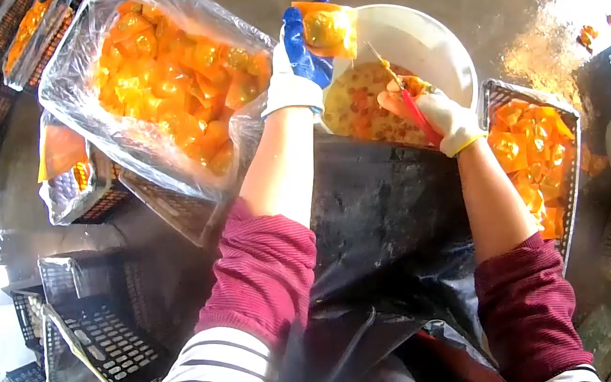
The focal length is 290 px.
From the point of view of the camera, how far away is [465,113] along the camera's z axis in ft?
1.060

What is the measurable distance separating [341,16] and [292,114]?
16.1cm

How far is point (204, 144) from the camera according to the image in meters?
0.556

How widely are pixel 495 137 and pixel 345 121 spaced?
1.159ft

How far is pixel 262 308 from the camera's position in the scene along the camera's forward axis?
0.713ft

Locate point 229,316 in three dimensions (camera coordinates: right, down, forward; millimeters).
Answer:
(-61, 98, 205)

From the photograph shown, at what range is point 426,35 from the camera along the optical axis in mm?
467

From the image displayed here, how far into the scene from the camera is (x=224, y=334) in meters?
0.193

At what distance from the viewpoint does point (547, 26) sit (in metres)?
0.679

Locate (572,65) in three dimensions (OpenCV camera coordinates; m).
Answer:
(0.988, -0.468, 0.651)

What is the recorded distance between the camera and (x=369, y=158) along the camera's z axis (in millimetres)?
352

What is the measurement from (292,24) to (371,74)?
1.192 ft

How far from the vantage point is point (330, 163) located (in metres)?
0.360

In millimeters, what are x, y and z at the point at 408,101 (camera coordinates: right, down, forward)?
(134, -119, 352)

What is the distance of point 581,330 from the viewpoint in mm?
553

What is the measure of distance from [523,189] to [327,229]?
488 mm

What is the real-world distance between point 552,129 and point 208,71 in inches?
30.96

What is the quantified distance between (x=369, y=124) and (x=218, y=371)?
1.950 feet
